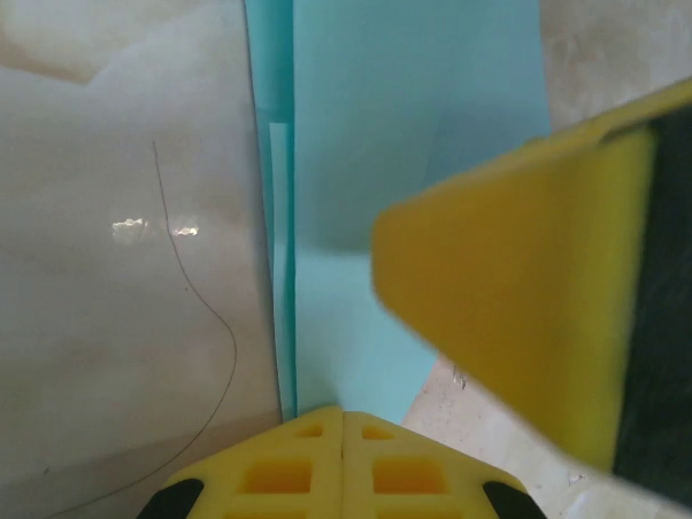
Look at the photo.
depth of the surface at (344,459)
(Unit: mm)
About 69 millimeters
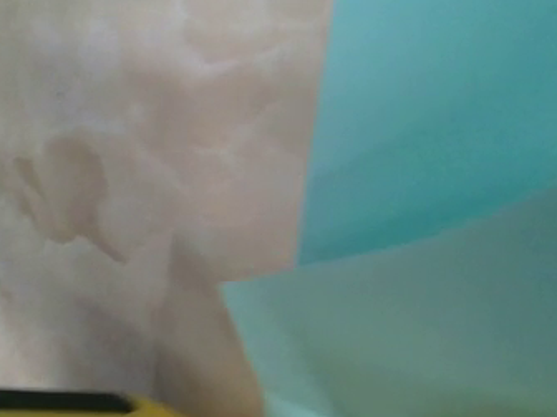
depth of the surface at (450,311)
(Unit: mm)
About 88 millimeters
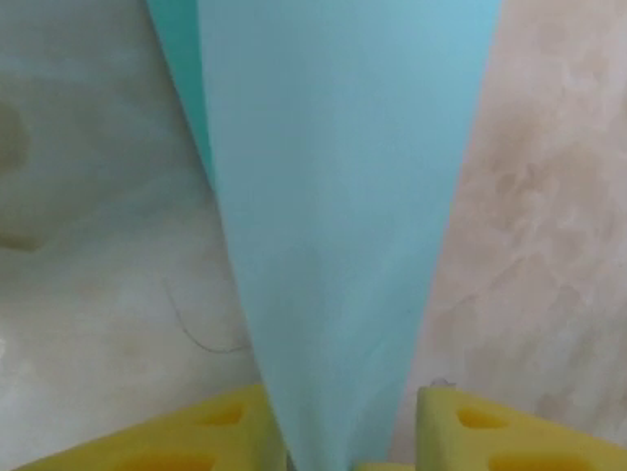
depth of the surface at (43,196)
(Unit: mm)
About 108 millimeters
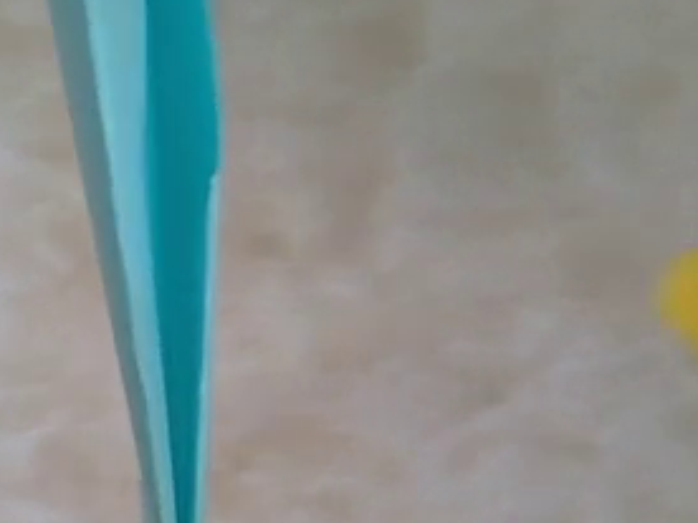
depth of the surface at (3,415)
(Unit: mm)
About 281 millimeters
